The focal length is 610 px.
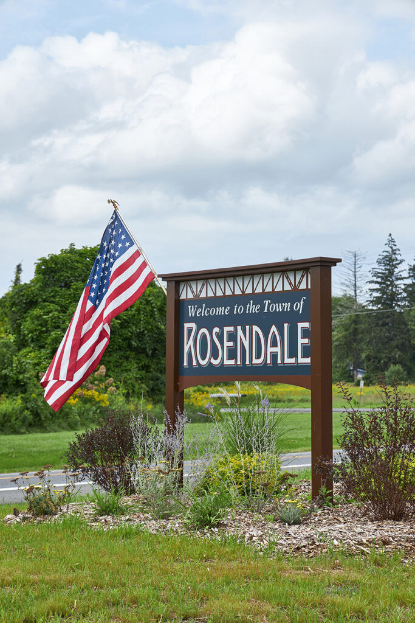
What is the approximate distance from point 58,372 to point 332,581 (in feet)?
16.5

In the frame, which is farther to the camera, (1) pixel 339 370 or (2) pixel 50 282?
(1) pixel 339 370

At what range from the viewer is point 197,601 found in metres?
3.99

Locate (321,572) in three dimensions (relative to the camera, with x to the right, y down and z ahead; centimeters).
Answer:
(85, 196, 457)

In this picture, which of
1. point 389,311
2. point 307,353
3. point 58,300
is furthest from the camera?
point 389,311

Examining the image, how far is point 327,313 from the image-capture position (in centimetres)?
705

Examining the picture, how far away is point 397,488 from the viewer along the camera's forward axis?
5.98m

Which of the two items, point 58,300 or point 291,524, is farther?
point 58,300

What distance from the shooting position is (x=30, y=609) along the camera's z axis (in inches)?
153

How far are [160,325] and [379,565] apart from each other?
18655 mm

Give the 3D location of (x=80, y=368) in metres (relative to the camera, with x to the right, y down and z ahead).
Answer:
(-1.70, 0.76, 8.16)

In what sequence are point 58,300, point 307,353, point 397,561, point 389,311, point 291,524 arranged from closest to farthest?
point 397,561 < point 291,524 < point 307,353 < point 58,300 < point 389,311

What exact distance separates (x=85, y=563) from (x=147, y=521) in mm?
1536

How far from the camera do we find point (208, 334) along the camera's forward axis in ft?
26.7

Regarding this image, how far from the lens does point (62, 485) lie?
10602mm

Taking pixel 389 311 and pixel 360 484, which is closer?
pixel 360 484

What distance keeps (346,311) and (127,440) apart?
47.5 meters

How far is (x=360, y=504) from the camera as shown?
6555 millimetres

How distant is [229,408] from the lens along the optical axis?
323 inches

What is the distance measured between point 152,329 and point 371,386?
2253 cm

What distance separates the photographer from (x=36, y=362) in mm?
20500

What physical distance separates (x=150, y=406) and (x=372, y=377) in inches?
1213

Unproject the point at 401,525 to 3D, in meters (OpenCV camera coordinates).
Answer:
(1.84, 2.02, 5.76)
